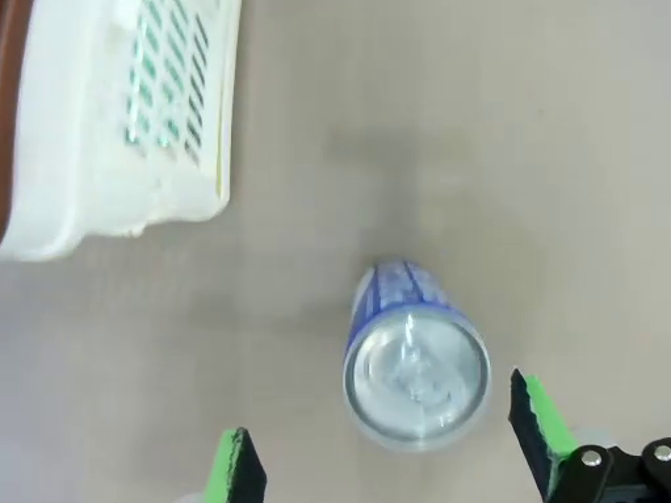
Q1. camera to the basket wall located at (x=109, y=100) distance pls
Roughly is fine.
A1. approximately 14 centimeters

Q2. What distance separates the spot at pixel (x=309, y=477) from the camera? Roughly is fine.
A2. approximately 31 centimeters

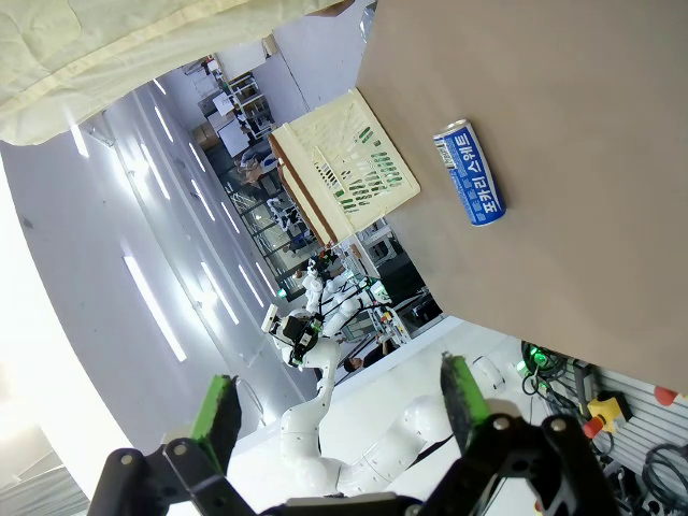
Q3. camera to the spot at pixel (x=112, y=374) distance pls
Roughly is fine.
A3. approximately 217 centimeters

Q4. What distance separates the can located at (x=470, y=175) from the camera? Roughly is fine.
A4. approximately 46 centimeters

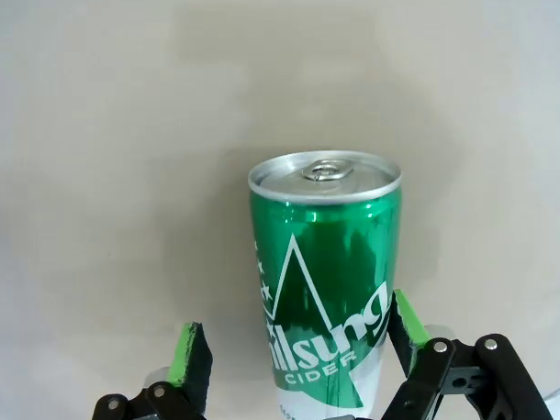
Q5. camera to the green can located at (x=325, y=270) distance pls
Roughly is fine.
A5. approximately 10 centimeters

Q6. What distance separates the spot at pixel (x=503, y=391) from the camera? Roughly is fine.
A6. approximately 7 centimeters

